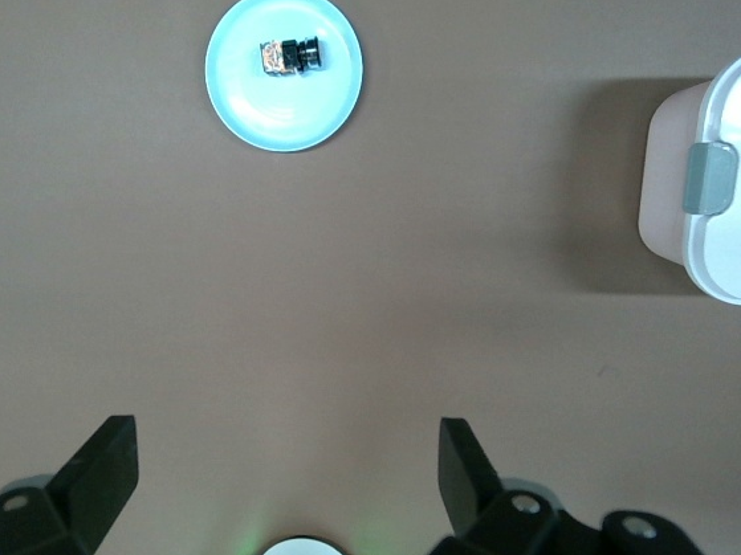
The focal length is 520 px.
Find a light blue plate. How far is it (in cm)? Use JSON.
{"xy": [277, 115], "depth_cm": 62.1}
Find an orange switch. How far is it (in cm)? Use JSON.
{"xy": [292, 54], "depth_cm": 59.0}
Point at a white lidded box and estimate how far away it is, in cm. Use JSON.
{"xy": [700, 194], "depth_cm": 46.4}
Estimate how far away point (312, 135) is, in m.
0.619
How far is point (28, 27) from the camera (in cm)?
62.5
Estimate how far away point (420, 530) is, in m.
0.715
